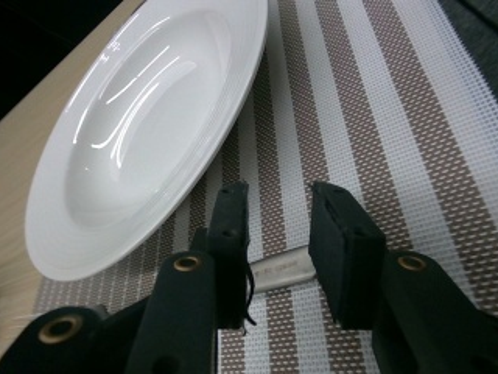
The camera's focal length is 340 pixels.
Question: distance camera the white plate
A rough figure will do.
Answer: 249 mm.

